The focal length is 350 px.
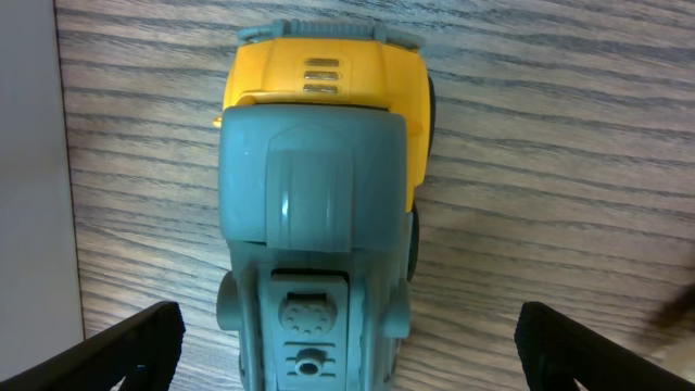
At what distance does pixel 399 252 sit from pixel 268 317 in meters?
0.034

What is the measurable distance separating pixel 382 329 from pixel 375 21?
9.9cm

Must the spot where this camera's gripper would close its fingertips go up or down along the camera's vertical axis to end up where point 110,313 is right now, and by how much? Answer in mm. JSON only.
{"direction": "down", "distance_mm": 23}

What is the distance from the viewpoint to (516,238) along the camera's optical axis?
0.477 ft

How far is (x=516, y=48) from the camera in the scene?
0.399 ft

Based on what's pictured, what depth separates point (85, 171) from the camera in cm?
14.5

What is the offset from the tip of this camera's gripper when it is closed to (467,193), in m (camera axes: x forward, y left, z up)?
(0.045, -0.049, 0.035)

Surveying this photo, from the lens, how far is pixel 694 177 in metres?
0.134

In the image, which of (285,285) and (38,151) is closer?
(285,285)

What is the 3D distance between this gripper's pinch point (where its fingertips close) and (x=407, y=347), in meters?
0.087

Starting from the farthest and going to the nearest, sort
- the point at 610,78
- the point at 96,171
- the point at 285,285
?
the point at 96,171, the point at 610,78, the point at 285,285

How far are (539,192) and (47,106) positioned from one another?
189 millimetres

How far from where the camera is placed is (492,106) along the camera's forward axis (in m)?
0.129

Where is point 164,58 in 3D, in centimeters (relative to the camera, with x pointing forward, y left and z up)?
(12.8, 6.6, 5.0)

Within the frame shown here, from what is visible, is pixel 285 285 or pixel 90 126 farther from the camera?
pixel 90 126

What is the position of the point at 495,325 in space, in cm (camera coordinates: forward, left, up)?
(16.0, -6.9, -6.0)

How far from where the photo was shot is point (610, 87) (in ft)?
0.408

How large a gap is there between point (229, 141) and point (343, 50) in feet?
0.124

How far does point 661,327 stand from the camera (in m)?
0.156

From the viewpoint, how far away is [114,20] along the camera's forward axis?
12.5 centimetres

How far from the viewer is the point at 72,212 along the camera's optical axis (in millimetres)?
150

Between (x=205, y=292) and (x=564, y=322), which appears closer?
(x=564, y=322)

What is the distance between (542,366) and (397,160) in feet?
0.199

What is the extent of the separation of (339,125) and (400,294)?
0.147 ft

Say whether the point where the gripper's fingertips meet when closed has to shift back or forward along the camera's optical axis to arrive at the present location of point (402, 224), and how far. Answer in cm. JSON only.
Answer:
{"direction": "back", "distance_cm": 1.9}

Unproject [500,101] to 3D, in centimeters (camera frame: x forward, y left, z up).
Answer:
(12.8, -5.7, 3.4)

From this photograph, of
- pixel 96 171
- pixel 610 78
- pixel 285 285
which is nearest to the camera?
pixel 285 285
